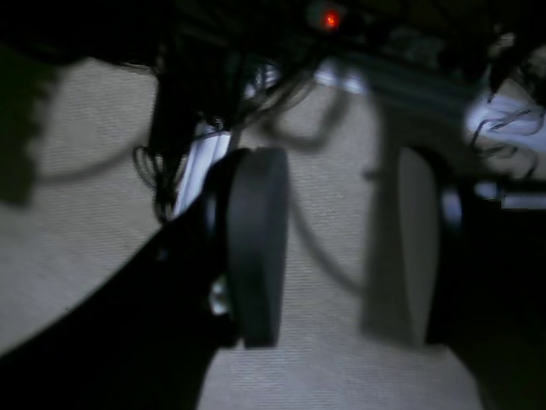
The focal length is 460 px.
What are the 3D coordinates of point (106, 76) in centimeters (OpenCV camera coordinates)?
(-30.4, -24.0, 90.6)

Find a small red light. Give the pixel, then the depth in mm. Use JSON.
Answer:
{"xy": [330, 19], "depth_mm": 739}

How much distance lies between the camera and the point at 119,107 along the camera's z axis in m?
0.910

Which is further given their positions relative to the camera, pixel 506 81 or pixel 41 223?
pixel 41 223

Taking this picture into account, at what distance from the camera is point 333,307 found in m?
0.861

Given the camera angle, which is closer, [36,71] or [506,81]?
[506,81]

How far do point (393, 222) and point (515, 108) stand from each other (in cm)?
27.8

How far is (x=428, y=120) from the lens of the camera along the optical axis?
29.85 inches

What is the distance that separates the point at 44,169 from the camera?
3.176 ft

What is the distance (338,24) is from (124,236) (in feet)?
1.866

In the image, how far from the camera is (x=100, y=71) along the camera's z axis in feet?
2.971

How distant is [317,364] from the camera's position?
35.03 inches

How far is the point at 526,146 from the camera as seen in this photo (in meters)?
0.681

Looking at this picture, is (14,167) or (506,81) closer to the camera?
(506,81)

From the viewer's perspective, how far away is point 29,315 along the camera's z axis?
3.404ft

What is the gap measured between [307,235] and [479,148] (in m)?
0.338

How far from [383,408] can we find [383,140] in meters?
0.508

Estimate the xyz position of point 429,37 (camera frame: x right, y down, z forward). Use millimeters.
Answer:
(250, -266, 699)
